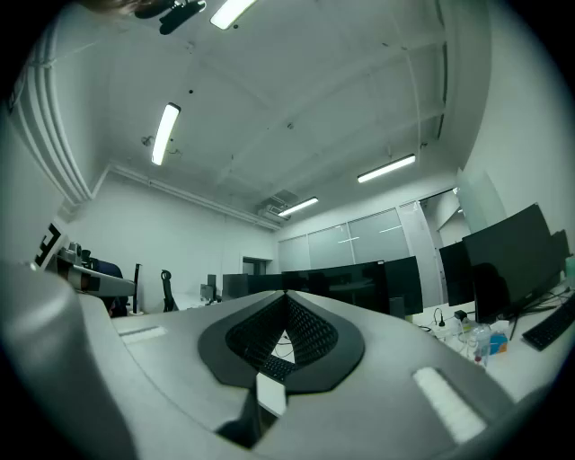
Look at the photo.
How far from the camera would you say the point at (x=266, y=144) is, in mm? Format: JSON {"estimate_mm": 2397}
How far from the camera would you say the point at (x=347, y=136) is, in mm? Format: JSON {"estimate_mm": 2264}
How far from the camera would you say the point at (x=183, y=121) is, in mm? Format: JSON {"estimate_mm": 1594}
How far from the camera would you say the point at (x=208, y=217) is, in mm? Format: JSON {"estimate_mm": 3142}
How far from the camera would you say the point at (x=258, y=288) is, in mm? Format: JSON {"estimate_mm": 1470}
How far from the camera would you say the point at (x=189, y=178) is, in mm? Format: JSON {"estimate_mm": 2816}
